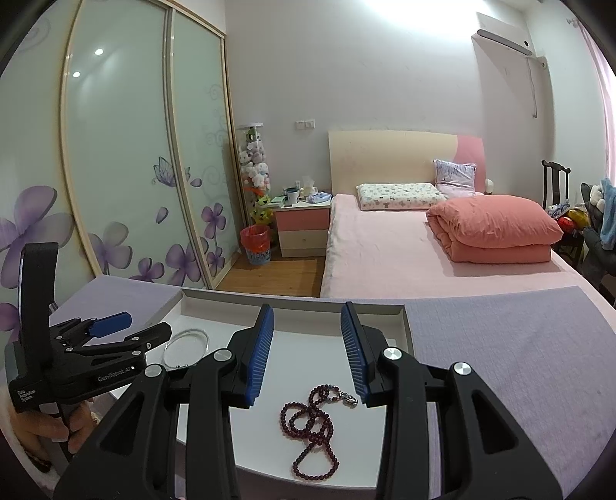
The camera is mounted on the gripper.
> Is it the case that the point at (405, 243) lies farther from the camera than the point at (191, 246)? True or false?
false
> depth from camera for the point at (210, 134)
~1.6 m
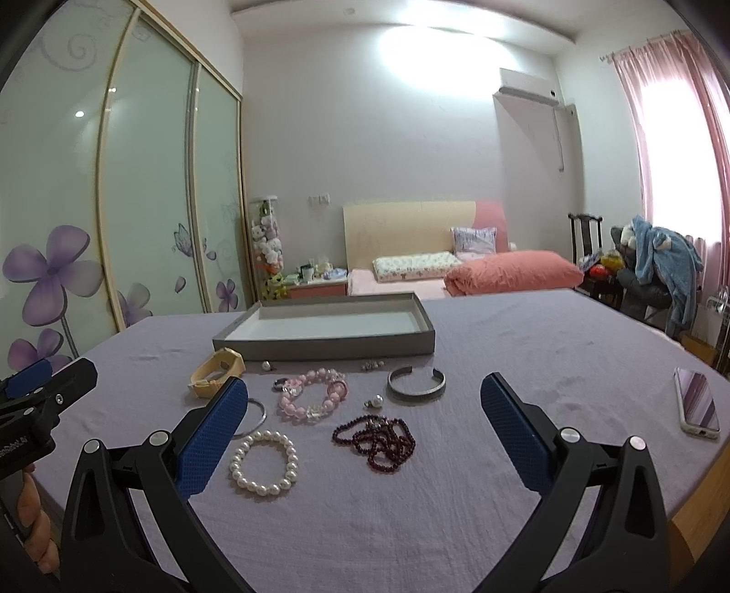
> Is it the case that the point at (314, 399) lies farther from the camera than the point at (503, 202)? True or false?
false
> depth from camera for the point at (195, 308)
~1.5 m
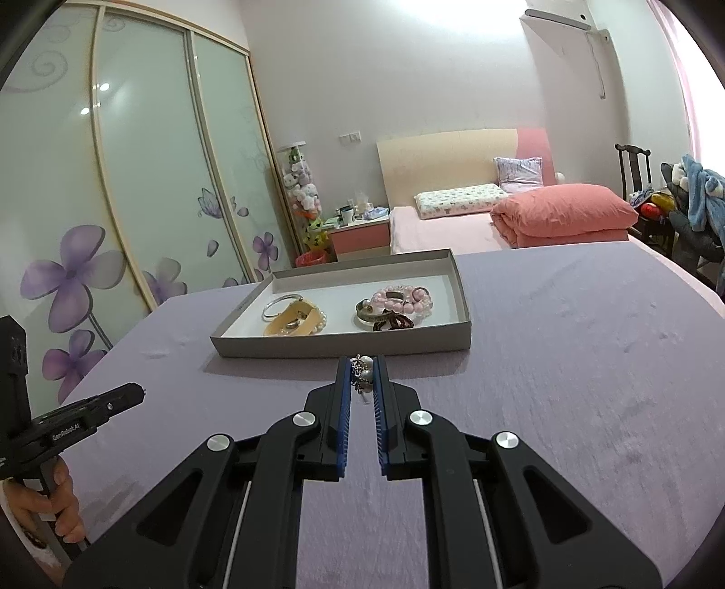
> Is it the case that the point at (402, 68) lies farther from the camera than the point at (524, 265)? True or false?
true
> depth from camera for the point at (202, 177)
~1.3 m
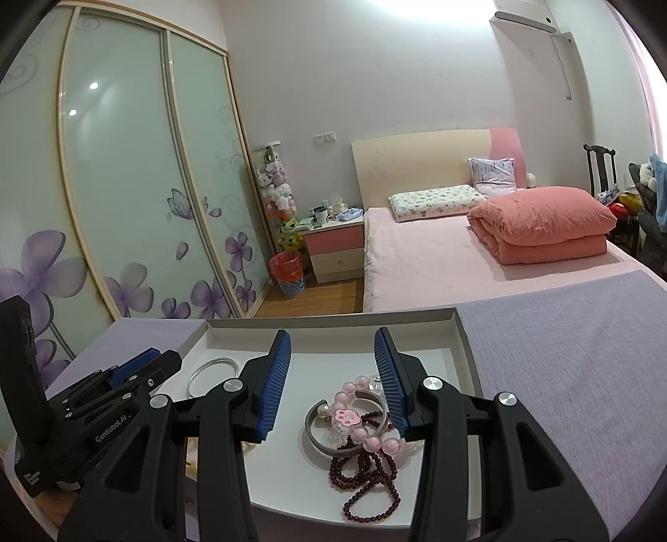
> Is it the case that the point at (201, 229) lies farther from the camera than the point at (245, 71)? True or false?
false
> depth from camera for the point at (133, 410)
~0.1 m
